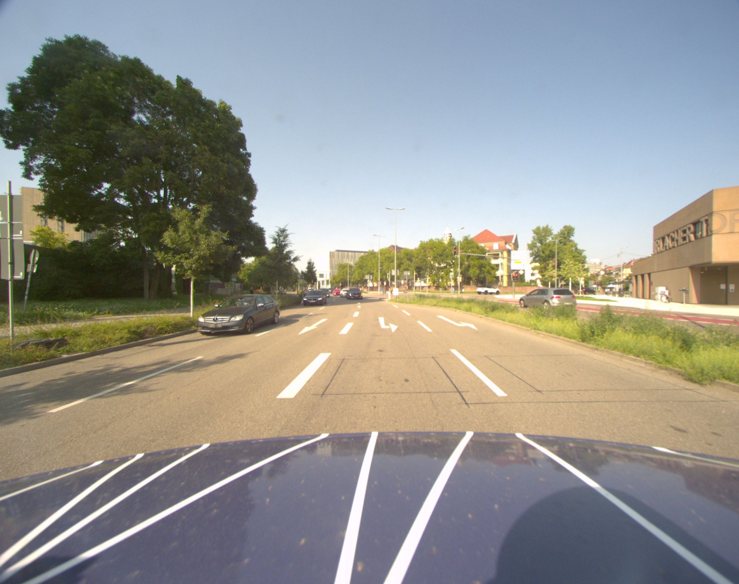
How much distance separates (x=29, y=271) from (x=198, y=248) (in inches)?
794

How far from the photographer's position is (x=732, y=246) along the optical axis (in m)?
17.0

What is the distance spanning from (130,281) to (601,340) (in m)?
38.6

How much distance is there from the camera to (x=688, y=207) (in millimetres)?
20660

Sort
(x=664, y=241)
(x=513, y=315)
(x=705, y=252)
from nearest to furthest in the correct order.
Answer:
(x=513, y=315), (x=705, y=252), (x=664, y=241)

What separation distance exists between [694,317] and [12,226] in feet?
85.3

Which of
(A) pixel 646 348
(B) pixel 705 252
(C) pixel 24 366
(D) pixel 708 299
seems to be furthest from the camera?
(D) pixel 708 299

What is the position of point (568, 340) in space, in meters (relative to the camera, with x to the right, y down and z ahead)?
(5.19, 1.26, 7.19)

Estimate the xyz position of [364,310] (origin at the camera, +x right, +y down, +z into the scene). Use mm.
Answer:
(-341, 1354, 20126)

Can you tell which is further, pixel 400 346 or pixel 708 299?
pixel 708 299

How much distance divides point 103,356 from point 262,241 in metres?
20.1

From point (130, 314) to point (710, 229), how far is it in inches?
1408

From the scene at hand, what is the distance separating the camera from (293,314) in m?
18.5

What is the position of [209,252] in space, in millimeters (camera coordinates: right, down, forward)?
(-6877, -1681, 12249)

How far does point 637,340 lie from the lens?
566cm

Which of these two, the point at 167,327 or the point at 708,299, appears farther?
the point at 708,299

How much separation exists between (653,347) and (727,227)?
72.1 feet

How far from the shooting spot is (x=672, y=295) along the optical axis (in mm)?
23393

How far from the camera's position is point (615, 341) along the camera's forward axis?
19.3 ft

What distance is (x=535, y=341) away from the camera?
26.6ft

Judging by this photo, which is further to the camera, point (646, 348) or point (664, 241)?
point (664, 241)

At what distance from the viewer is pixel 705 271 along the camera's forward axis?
20.1m

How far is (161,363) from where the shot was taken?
697 centimetres
